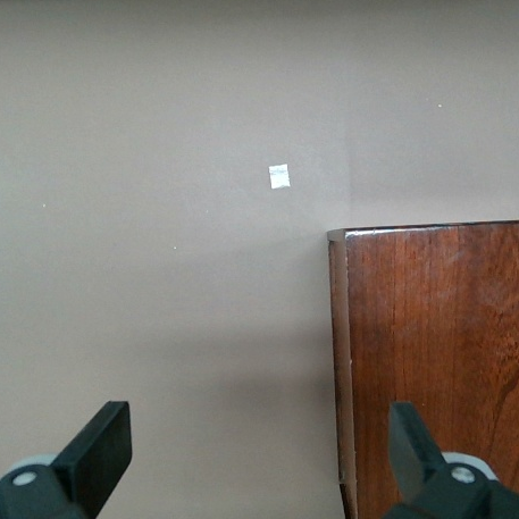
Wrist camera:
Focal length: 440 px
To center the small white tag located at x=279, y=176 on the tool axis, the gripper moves 0.2 cm to the left and 12.3 cm up.
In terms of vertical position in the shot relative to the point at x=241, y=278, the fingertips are further down.
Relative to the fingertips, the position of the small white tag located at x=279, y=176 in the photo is higher.
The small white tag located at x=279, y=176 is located 44.1 cm from the end effector's fingertips.
